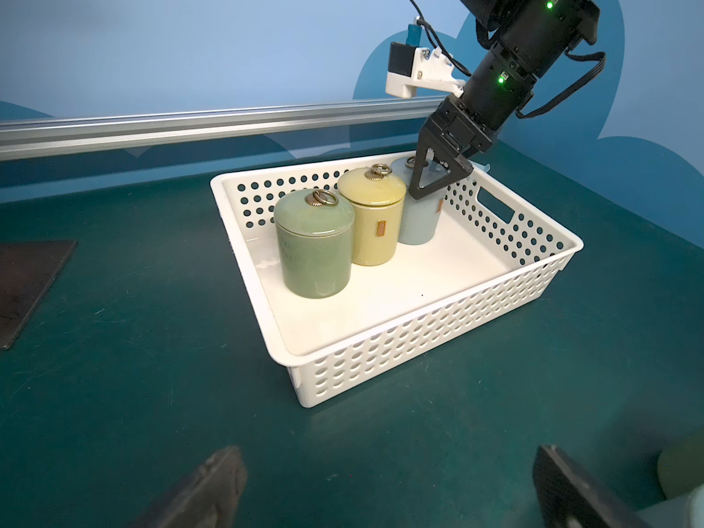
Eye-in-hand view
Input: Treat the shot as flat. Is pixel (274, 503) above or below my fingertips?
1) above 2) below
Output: 2)
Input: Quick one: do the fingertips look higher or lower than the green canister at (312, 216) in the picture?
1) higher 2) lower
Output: 2)
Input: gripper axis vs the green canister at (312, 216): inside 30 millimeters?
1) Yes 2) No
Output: 2)
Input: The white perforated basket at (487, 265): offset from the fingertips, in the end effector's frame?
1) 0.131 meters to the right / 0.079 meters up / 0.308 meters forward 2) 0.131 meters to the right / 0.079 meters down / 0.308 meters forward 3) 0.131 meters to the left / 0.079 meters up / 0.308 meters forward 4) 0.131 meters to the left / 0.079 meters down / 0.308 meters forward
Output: 2)
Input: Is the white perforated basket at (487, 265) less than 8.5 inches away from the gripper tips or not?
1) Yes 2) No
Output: 2)
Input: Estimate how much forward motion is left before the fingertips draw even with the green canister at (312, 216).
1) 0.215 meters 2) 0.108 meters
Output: 1)
